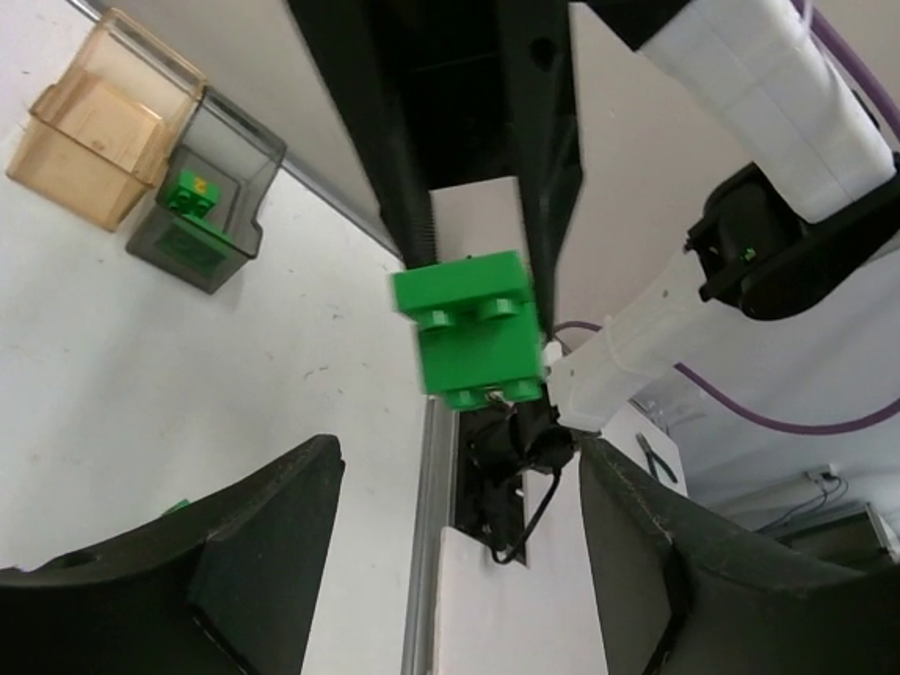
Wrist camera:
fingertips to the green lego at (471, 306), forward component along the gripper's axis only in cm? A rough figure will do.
3 cm.
